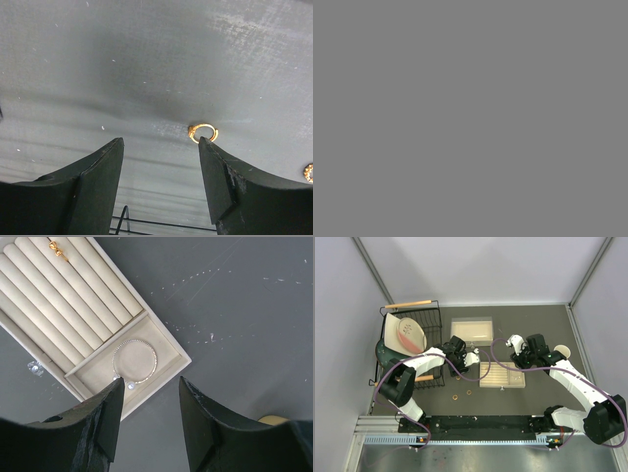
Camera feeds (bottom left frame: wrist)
Q1. What is the forward (approach-axis) distance from the jaw tips to the beige jewelry tray at (29, 306) in centimeters? A rough figure will do. Answer in JSON.
A1. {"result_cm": 10}

Q2. how much do we shift the wrist sideways to center the fingers on the beige jewelry tray at (29, 306)
(in centimeters) A rough figure will do. Answer in JSON. Positive means right.
A2. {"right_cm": -14}

